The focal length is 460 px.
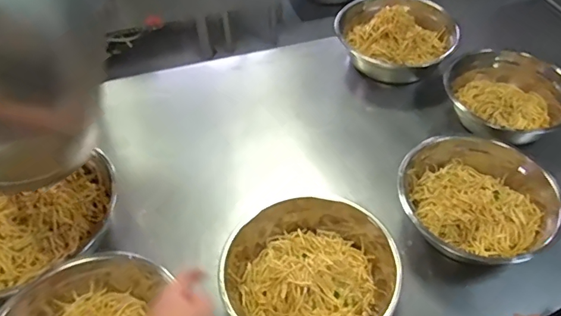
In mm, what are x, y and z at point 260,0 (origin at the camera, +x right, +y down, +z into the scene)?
(-86, -712, 2100)

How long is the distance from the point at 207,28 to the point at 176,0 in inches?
9.59

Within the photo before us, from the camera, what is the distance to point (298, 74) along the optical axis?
926 mm

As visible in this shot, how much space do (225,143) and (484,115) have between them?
49.3cm

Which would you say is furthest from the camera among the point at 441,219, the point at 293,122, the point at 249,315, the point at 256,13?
the point at 256,13

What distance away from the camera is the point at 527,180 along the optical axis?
72.1 cm

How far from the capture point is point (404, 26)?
89.6cm

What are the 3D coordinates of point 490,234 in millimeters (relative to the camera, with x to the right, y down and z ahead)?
(304, 111, 650)

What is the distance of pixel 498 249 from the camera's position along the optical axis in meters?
0.647

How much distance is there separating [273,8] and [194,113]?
4.541ft

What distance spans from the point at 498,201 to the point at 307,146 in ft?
1.103

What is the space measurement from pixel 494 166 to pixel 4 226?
28.87 inches

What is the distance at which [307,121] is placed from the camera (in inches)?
34.38

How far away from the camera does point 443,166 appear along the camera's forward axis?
75.0cm

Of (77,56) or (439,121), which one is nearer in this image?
(77,56)

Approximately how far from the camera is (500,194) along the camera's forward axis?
2.227ft

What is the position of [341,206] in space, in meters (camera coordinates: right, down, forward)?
(0.089, 0.071, 0.670)

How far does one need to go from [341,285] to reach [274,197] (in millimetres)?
260

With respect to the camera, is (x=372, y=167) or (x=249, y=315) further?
(x=372, y=167)

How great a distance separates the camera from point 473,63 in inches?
35.51

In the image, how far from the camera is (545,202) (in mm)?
723

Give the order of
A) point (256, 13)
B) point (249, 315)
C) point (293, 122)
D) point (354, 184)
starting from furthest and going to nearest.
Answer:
1. point (256, 13)
2. point (293, 122)
3. point (354, 184)
4. point (249, 315)
